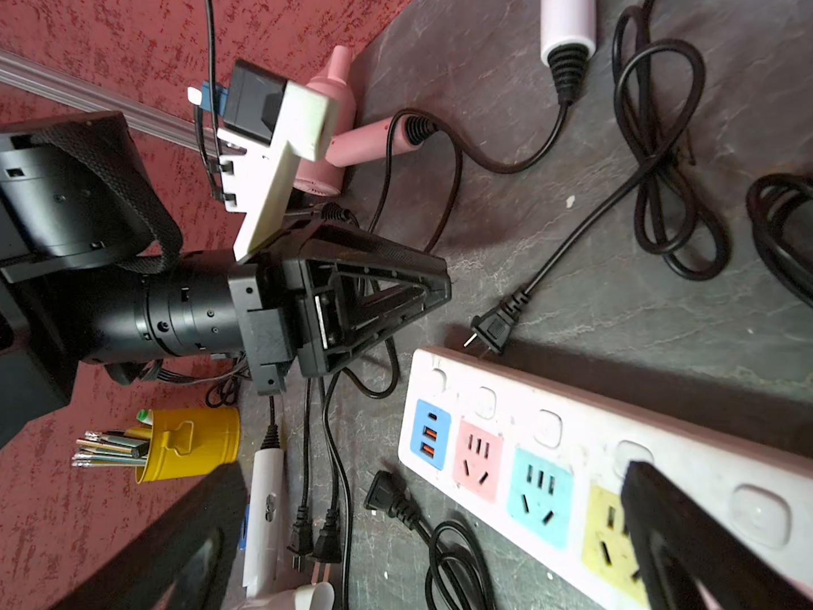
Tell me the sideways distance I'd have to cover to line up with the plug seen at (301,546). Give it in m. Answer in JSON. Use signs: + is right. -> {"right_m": -0.133}
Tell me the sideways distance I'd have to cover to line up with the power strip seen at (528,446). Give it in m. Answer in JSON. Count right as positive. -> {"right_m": 0.049}
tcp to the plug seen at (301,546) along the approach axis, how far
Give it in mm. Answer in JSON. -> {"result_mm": 163}
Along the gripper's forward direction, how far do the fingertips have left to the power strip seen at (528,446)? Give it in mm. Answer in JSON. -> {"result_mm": 79}
